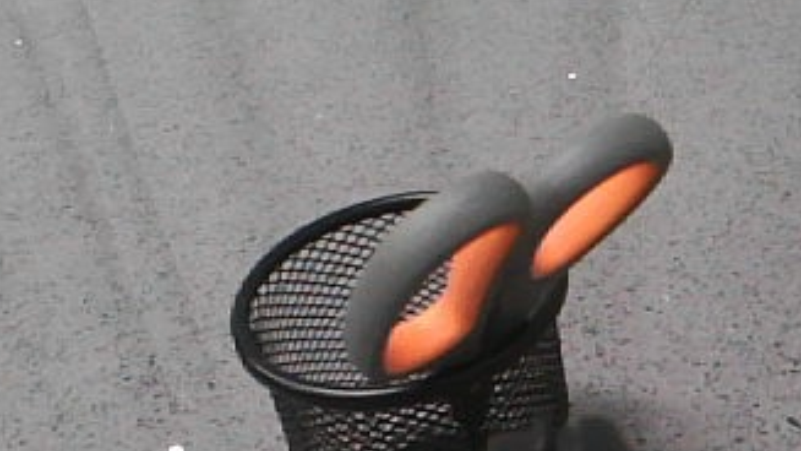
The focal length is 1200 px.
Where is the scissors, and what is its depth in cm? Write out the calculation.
Position in the image: (508, 238)
Edges: (356, 361), (648, 118)
Apparent size = √((648 - 356)² + (361 - 118)²) = 380 px
Actual size ≈ 7.8 cm
Depth = focal length · actual size / apparent size = 1200 · 7.8 / 380 = 24.6 cm
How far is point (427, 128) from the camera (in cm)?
59.5
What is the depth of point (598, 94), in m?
0.607
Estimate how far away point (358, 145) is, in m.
0.589
